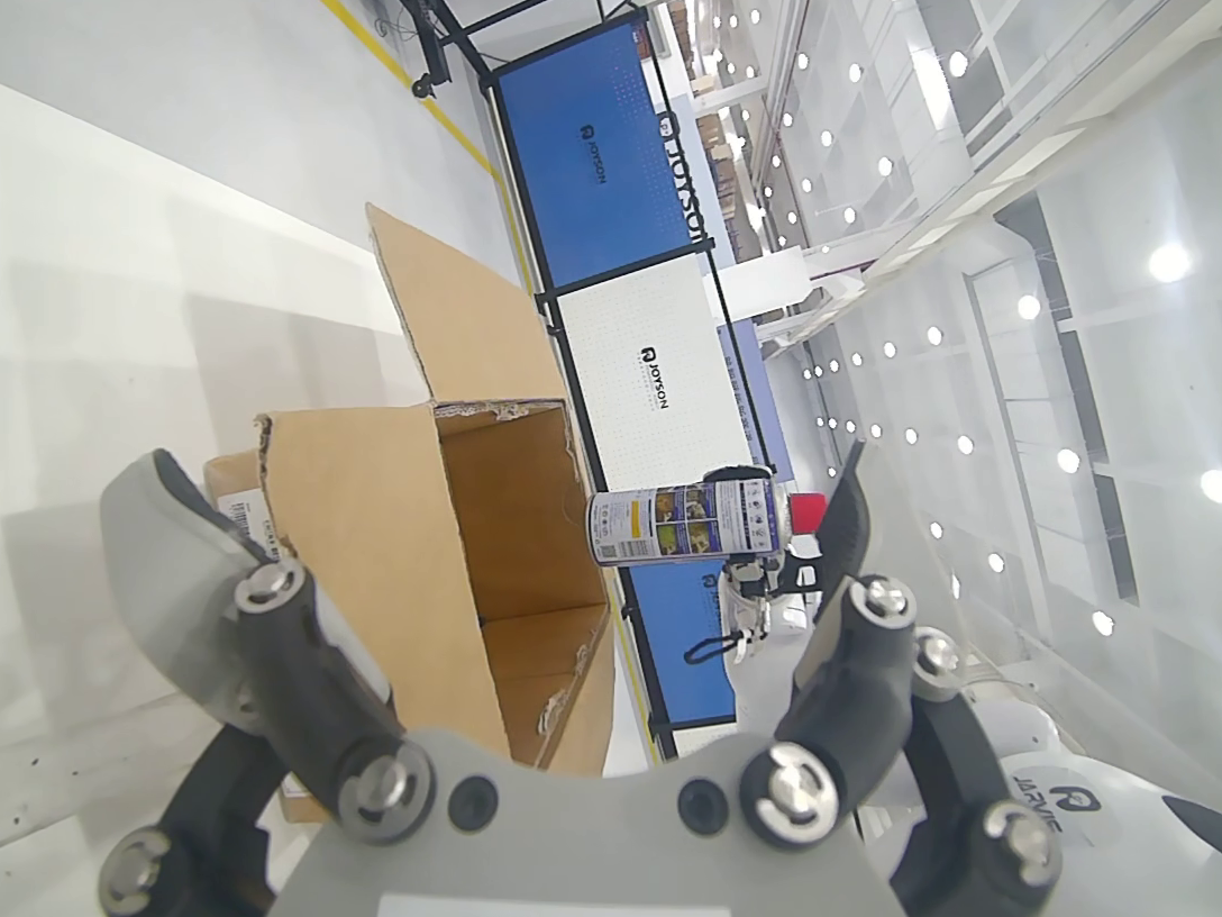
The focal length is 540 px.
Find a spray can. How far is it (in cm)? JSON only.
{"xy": [680, 525], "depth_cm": 43.4}
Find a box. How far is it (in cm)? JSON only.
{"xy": [376, 519], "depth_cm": 22.1}
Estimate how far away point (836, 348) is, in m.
6.535
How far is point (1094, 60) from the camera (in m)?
2.969
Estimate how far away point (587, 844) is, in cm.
5.4
